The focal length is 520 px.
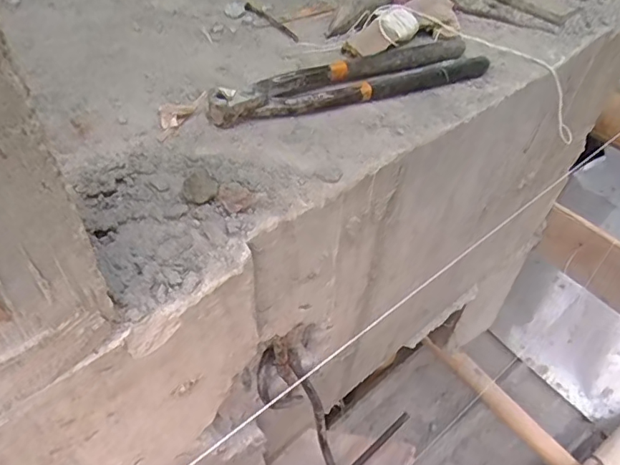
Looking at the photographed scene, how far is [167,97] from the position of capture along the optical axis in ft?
1.198

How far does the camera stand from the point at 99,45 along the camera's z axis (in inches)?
16.27

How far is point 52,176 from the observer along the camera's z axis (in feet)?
0.550

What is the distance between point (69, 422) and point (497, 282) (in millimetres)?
692

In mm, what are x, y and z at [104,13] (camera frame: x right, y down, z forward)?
(-178, -190, 449)

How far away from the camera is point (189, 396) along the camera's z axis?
30.7 centimetres

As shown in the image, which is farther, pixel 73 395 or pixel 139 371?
pixel 139 371

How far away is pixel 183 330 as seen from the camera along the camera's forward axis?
261mm

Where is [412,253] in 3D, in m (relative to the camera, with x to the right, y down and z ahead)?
(0.093, 0.019, 0.470)

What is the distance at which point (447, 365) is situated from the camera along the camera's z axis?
1.634 meters

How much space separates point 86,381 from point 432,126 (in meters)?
0.262

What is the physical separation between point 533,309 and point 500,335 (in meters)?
0.134

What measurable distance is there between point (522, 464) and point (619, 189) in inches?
33.35

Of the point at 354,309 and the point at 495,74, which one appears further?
the point at 354,309

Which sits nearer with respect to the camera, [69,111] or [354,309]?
[69,111]

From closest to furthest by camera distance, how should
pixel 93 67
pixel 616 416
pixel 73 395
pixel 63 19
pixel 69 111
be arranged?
1. pixel 73 395
2. pixel 69 111
3. pixel 93 67
4. pixel 63 19
5. pixel 616 416

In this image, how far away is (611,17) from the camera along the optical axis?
0.467 metres

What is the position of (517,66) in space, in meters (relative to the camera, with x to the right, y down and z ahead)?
(0.168, -0.134, 0.419)

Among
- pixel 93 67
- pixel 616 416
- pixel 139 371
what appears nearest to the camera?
pixel 139 371

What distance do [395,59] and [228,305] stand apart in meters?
0.235

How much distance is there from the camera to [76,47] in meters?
0.410

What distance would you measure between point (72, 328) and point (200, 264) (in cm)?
7.1

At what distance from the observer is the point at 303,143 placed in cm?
34.0
